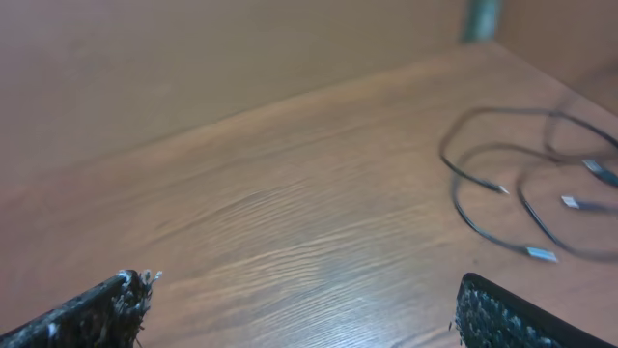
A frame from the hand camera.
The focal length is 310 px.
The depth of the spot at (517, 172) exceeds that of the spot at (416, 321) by 10.7cm.
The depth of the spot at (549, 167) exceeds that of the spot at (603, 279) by 11.1cm.
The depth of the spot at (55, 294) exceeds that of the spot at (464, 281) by 39.7cm.
